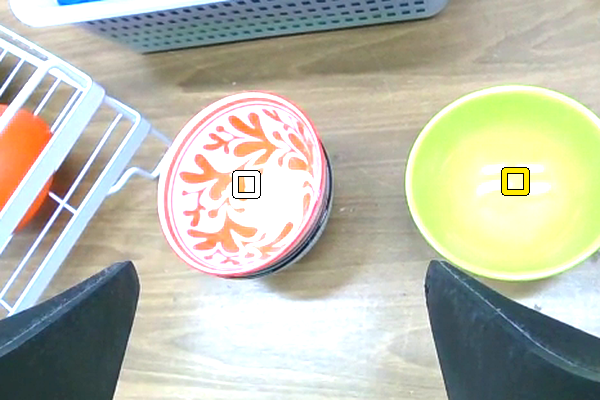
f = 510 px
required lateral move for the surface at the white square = left
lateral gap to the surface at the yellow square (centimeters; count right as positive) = +13.8
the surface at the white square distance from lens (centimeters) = 35.2
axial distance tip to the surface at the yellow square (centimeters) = 12.6
